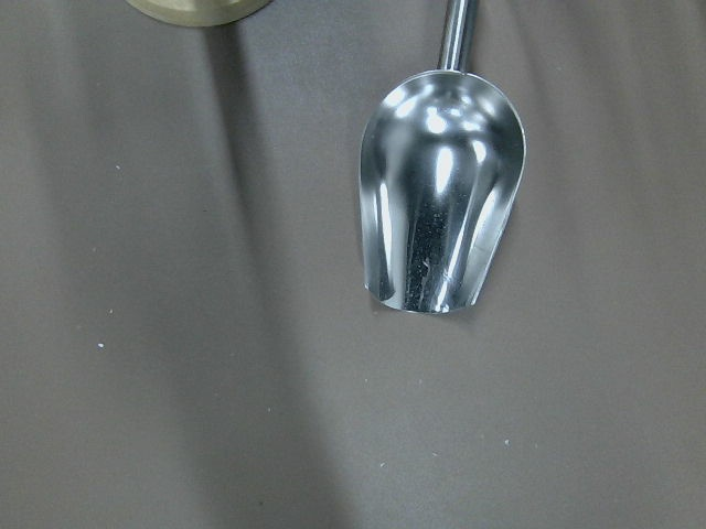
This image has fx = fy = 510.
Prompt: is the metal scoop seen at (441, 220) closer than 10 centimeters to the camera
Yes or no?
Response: no

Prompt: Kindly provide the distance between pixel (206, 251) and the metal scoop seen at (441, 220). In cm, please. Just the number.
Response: 15.5

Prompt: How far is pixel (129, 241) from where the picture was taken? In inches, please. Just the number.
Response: 13.4

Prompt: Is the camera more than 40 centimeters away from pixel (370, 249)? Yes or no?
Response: no

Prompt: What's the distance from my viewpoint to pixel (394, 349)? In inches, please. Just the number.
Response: 13.3

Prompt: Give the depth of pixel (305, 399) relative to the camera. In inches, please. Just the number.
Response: 13.3

